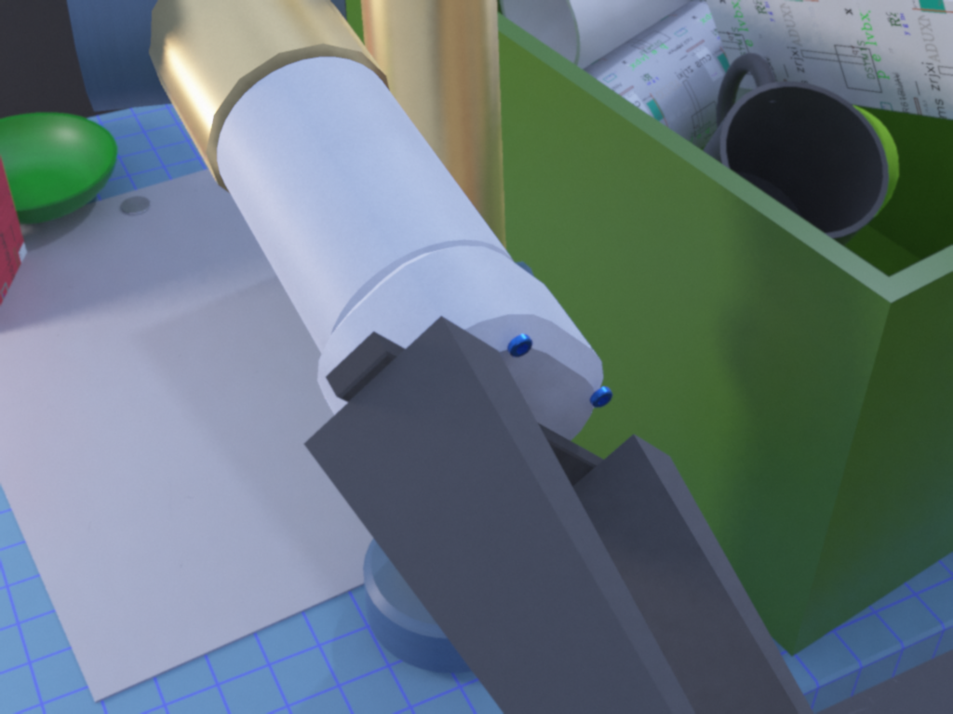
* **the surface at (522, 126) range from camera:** 26.0 inches.
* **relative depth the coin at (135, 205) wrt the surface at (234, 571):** 9.1 inches.
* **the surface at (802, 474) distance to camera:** 22.8 inches.
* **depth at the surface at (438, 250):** 10.5 inches.
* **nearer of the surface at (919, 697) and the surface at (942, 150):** The surface at (942, 150).
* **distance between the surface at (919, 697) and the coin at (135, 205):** 47.3 inches.
